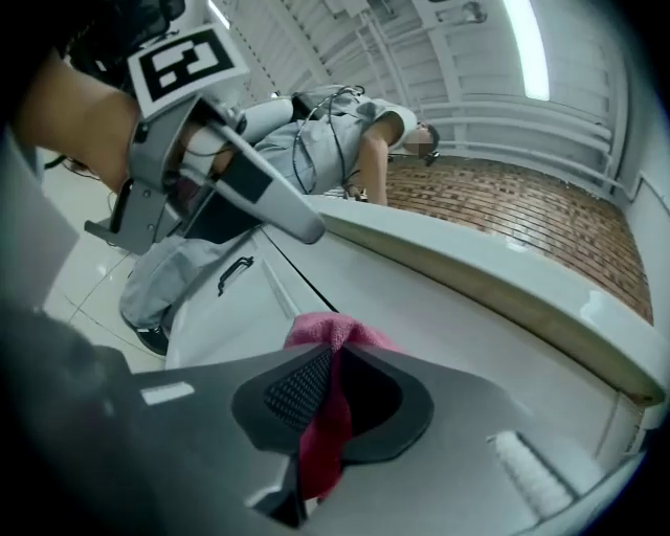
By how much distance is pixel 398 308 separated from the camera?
5.86 inches

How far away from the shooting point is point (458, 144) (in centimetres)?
120.2

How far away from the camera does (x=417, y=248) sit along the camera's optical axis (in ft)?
0.461

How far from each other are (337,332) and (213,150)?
0.137 meters

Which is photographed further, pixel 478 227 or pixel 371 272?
pixel 478 227

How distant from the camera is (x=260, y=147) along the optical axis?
0.455 meters

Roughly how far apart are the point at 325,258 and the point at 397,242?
0.403ft

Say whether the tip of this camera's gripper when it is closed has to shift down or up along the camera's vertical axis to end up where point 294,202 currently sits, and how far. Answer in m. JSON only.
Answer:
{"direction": "up", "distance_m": 0.091}

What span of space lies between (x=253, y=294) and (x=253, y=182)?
0.817 ft

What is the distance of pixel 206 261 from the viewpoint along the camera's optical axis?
0.425 metres

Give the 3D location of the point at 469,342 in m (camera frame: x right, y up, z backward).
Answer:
(0.109, -0.065, -0.099)

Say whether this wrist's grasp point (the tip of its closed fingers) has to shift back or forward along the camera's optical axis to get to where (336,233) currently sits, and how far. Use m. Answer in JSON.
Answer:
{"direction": "forward", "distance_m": 0.165}

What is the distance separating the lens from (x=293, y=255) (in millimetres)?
295

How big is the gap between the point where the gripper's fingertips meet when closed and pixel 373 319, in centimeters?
6.4

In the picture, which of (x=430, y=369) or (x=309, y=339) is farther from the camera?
(x=309, y=339)

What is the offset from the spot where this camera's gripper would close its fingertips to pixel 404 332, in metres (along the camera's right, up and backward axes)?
(0.069, -0.009, -0.025)

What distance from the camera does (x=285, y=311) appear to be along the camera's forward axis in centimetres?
21.4

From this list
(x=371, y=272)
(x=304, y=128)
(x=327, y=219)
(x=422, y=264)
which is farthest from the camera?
(x=304, y=128)

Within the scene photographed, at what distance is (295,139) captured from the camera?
1.476ft

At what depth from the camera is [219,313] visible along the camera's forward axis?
0.289m

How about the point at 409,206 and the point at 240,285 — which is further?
the point at 409,206

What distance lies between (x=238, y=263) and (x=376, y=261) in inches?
13.54

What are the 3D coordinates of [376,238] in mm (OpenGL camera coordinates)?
(48, 32, -186)

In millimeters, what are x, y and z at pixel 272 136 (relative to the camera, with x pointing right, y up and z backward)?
(-227, 455, -450)

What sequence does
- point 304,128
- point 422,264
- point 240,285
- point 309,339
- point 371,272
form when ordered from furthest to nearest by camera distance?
point 304,128, point 240,285, point 371,272, point 422,264, point 309,339

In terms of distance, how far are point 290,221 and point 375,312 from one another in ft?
0.395

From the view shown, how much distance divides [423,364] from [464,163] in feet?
6.001
